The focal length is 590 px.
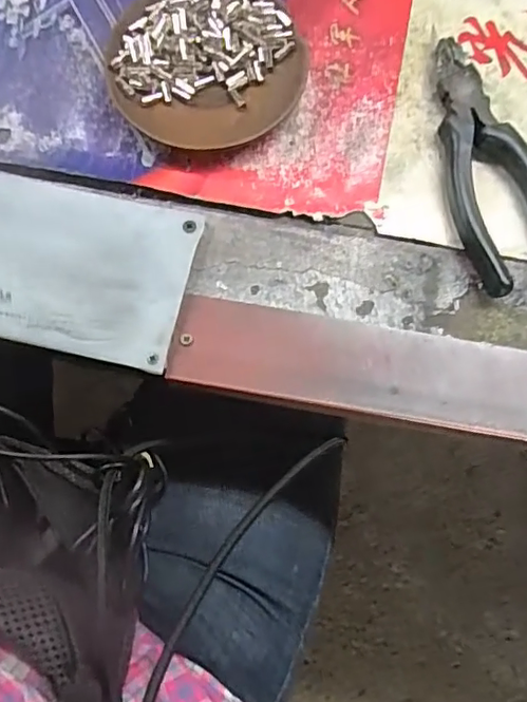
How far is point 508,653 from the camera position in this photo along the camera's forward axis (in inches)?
34.16

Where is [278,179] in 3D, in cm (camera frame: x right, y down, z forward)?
(0.9, -10.1, 35.3)

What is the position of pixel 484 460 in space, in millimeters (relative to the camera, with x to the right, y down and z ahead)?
(339, 169, 912)

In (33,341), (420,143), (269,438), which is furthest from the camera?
(269,438)

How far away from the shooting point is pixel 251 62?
36.1 centimetres

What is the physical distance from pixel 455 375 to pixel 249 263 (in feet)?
0.431

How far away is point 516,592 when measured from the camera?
88.6 cm

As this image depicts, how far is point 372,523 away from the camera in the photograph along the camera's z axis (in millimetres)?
911

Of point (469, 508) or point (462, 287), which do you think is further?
point (469, 508)

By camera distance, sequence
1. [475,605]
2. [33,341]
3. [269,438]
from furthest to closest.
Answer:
[475,605], [269,438], [33,341]

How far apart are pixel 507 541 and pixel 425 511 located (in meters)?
0.130

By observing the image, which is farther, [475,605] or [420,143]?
[475,605]

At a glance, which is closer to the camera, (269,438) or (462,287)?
(462,287)

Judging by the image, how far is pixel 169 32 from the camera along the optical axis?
35.7 cm

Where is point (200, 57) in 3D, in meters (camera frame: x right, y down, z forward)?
(-0.038, -0.176, 0.359)

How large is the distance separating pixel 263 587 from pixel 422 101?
0.325 m

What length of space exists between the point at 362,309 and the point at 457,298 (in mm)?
54

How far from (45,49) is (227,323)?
212 mm

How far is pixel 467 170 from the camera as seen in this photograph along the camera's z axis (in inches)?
13.78

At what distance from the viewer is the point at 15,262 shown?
333 mm

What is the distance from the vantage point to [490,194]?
0.350 metres

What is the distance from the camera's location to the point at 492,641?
872 mm

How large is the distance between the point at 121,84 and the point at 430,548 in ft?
2.611
